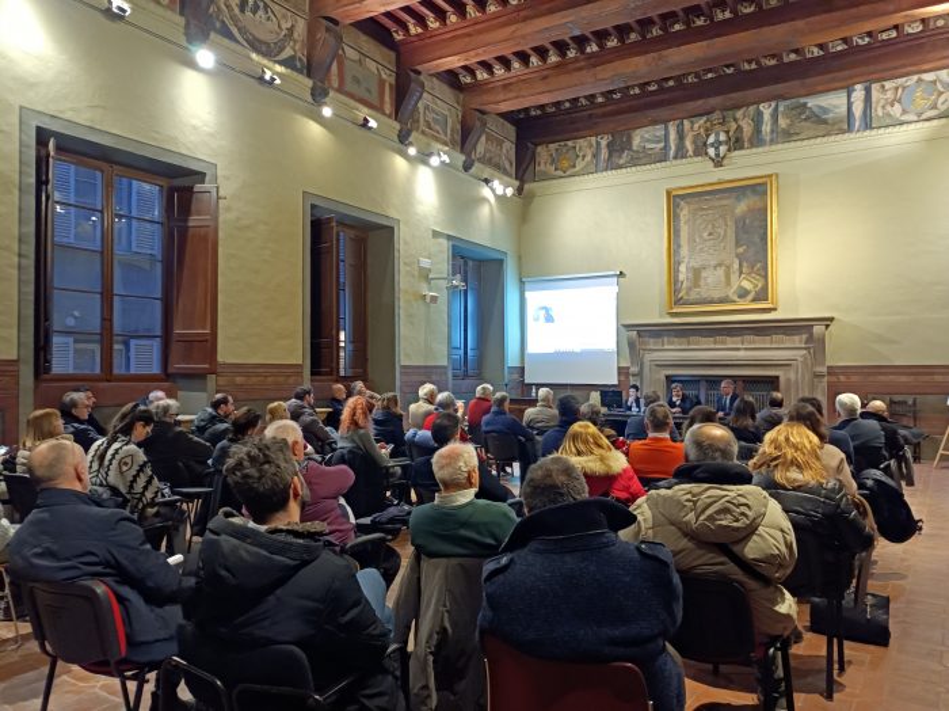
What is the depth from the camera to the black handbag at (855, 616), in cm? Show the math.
Opposite edges: (809, 610), (890, 620)
Real size across the view: about 41.3 cm
Apparent size = sqrt((890 - 809)^2 + (620 - 610)^2) = 82 px
Focal length: about 700 px
Depth = focal length * real size / apparent size = 700 * 41.3 / 82 = 352.6 cm
